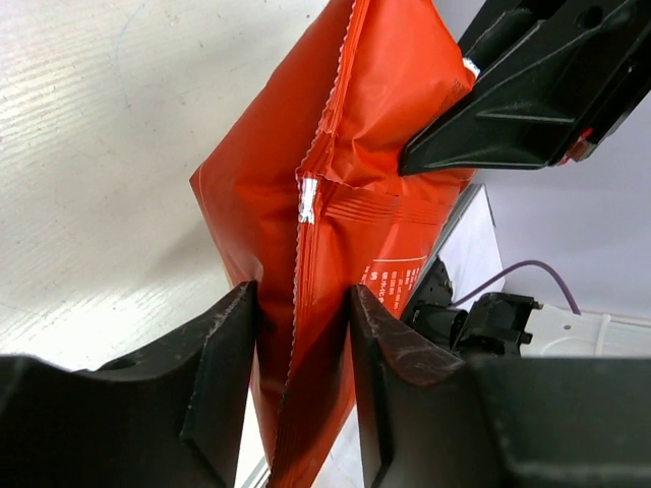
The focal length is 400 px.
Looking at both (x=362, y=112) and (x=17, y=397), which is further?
(x=362, y=112)

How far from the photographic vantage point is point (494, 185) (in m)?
0.660

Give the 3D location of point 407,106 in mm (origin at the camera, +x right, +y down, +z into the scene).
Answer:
(30, -47, 133)

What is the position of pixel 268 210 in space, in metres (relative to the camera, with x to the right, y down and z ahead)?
(-0.015, -0.011, 0.124)

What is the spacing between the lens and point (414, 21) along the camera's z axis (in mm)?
126

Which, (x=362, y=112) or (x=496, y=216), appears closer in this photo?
(x=362, y=112)

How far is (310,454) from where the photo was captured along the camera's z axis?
0.141 m

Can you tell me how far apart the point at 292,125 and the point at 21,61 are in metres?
0.192

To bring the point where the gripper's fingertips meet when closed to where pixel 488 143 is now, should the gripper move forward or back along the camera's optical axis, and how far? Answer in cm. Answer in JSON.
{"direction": "forward", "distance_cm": 2.5}

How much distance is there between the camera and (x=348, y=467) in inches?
17.51

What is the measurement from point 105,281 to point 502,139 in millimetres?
242

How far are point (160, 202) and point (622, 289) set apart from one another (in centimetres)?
72.4

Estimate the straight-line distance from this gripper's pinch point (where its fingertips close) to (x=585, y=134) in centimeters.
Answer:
14.4

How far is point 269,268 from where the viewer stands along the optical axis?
127mm

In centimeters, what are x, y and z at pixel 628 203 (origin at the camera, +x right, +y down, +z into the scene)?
(44.0, -6.2, 55.9)

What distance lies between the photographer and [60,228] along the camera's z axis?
0.234 metres

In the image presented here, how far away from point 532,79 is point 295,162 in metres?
0.104

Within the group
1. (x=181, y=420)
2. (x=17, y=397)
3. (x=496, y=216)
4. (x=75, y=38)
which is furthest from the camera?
(x=496, y=216)

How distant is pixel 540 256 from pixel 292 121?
70.6 centimetres

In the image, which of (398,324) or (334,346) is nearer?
(398,324)

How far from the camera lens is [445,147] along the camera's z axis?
0.160 m

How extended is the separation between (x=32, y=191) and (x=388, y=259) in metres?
0.203

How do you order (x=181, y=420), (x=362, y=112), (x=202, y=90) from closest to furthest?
(x=181, y=420) → (x=362, y=112) → (x=202, y=90)

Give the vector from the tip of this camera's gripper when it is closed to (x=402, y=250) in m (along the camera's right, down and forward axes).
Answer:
(0.041, -0.016, 0.020)

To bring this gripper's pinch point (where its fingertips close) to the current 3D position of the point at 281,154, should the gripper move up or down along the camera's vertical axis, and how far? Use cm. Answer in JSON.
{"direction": "up", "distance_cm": 4.6}

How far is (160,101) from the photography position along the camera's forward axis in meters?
0.274

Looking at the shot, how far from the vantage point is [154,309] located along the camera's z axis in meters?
0.279
